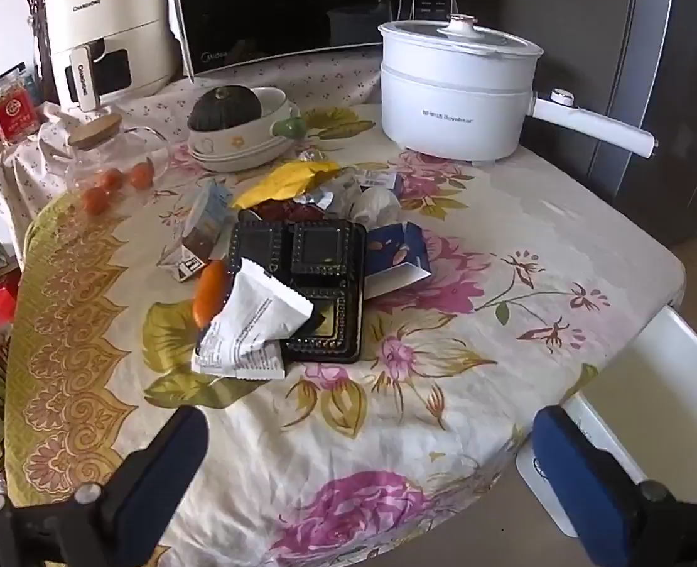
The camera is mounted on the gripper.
Tell me the distance from the viewpoint to the spot at pixel <434, 49>. Use meters.
Answer:
0.394 metres
how far away is the spot at pixel <90, 454> from the spot at pixel <405, 53>
Use meters.
Answer:
0.543 metres
delta depth the spot at pixel <61, 193> vs the spot at pixel <225, 278>? Use meters.
Answer:
0.185 metres
How far does the camera sit from the spot at pixel <458, 108>? Use meters.
Answer:
0.439 metres
depth from camera for the spot at pixel <405, 53>
Use meters.
Answer:
0.423 metres
